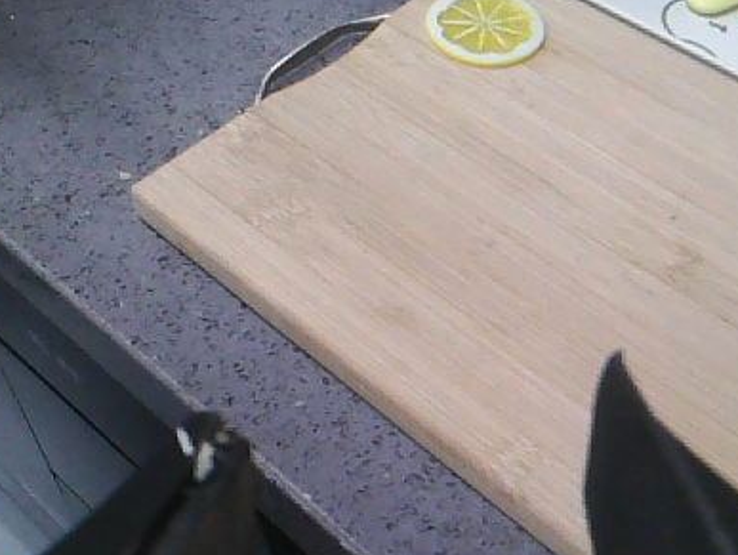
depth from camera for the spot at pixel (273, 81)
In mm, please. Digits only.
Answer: 443
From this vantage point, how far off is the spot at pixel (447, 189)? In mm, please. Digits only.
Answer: 386
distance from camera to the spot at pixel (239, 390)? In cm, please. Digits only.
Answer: 34.4
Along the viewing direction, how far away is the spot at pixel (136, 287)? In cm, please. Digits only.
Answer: 37.0
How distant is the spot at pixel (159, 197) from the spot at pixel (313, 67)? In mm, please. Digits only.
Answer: 114
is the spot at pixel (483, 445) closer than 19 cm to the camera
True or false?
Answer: False.
